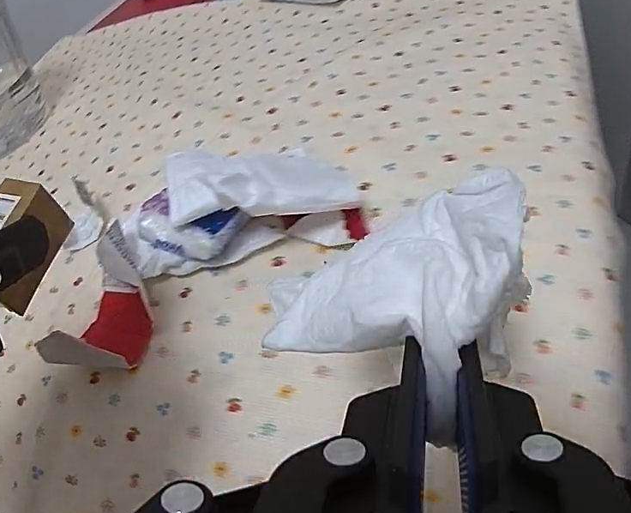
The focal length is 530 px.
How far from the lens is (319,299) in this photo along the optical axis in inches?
5.44

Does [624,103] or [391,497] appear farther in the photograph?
[624,103]

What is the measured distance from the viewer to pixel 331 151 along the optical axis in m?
0.352

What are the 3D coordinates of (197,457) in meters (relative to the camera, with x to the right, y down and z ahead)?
(-0.057, 0.091, 0.226)

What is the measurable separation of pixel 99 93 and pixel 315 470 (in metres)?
0.540

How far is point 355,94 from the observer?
1.306ft

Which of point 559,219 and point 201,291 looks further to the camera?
point 201,291

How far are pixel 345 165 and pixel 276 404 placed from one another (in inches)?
6.61

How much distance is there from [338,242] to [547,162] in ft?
0.461

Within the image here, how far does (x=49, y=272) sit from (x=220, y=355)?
0.164 m

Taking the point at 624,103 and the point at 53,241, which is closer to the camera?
the point at 53,241

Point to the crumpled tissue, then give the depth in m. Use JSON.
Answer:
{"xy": [423, 285], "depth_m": 0.124}

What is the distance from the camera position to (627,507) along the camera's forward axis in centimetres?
5.7

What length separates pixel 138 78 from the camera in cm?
51.3

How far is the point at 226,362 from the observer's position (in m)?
0.257

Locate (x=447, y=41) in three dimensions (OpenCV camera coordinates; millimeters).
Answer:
(113, -191, 431)

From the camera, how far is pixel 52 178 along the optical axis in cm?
42.0

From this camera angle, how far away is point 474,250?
123 mm
